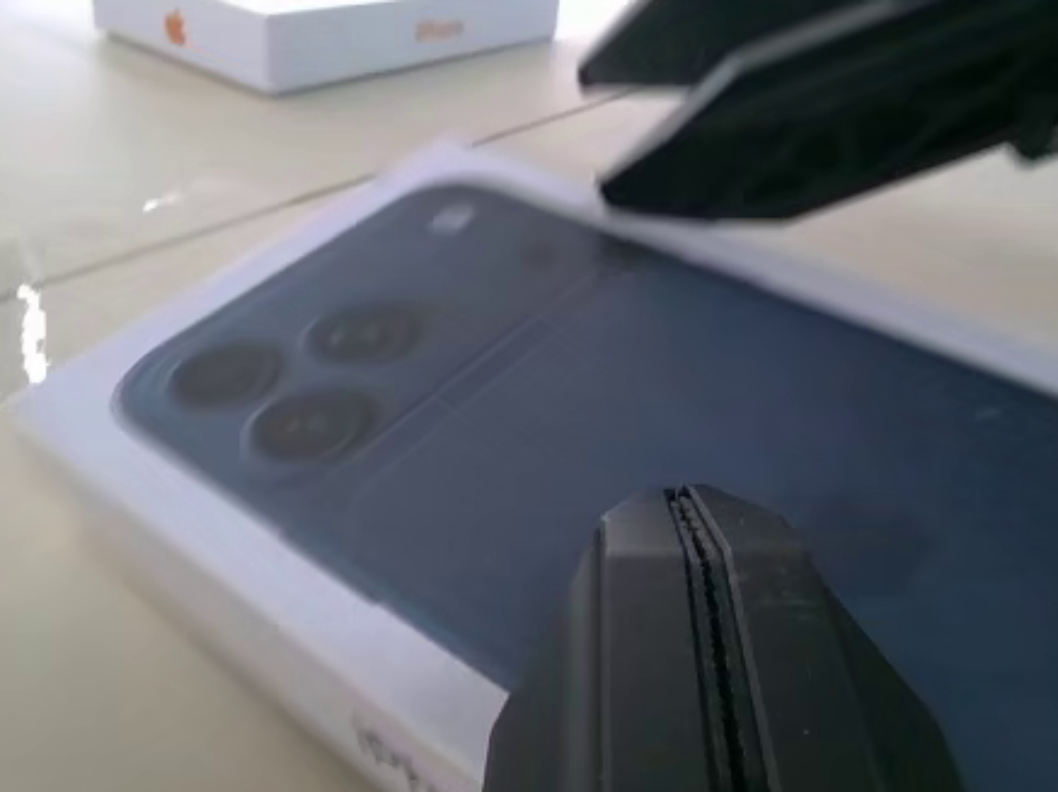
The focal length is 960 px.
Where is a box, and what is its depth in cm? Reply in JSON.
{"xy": [279, 18], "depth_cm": 32.0}
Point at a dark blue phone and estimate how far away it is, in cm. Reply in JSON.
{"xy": [548, 393], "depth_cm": 13.4}
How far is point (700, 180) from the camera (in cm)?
14.9
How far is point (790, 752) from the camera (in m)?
0.06
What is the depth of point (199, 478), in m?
0.12
